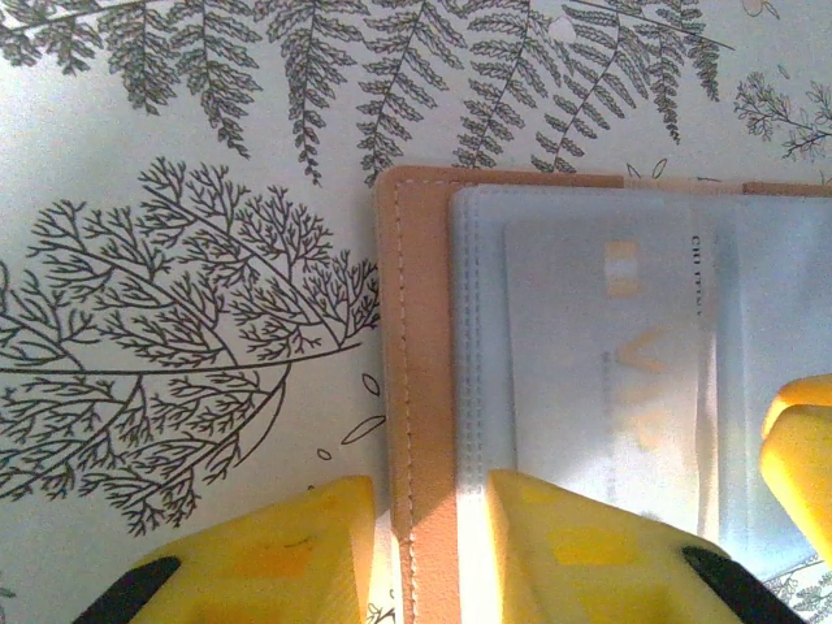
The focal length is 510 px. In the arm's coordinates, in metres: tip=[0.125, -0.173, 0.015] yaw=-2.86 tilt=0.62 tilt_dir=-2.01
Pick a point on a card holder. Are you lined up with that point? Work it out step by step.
Card holder: pixel (417, 338)
Where the gripper would land, going straight down: (428, 497)
Offset right in the picture ≈ -0.002 m
Offset up in the picture ≈ 0.030 m
Picture right, in the arm's axes = (cos(yaw), sin(yaw)) = (cos(-2.86), sin(-2.86)) = (-0.961, -0.278)
Picture up, in the arm's axes = (-sin(yaw), cos(yaw)) = (0.278, -0.961)
Move = offset right × picture right + offset up × picture up = -0.002 × (-0.961, -0.278) + 0.030 × (0.278, -0.961) = (0.010, -0.028) m
New position = tip + move = (0.125, -0.173) + (0.010, -0.028) = (0.135, -0.201) m
Distance to move = √(0.010² + (-0.028)²) = 0.030 m
Lined up (within 0.02 m)? 0.030 ≥ 0.02, so no
